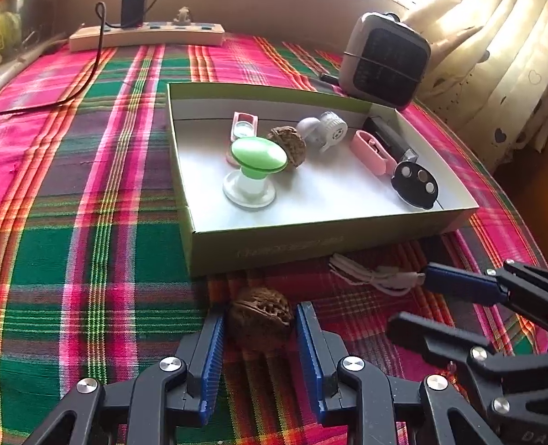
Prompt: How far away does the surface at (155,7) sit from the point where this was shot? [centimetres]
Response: The camera is 42.4 centimetres from the surface at (155,7).

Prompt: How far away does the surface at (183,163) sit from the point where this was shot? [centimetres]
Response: The camera is 18.0 centimetres from the surface at (183,163).

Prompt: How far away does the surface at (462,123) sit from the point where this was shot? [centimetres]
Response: The camera is 67.3 centimetres from the surface at (462,123).

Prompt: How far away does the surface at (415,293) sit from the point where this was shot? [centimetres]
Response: The camera is 16.7 centimetres from the surface at (415,293).

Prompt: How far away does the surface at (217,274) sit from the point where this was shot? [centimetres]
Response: The camera is 13.9 centimetres from the surface at (217,274).

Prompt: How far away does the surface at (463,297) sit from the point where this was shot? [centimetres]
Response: The camera is 14.0 centimetres from the surface at (463,297).

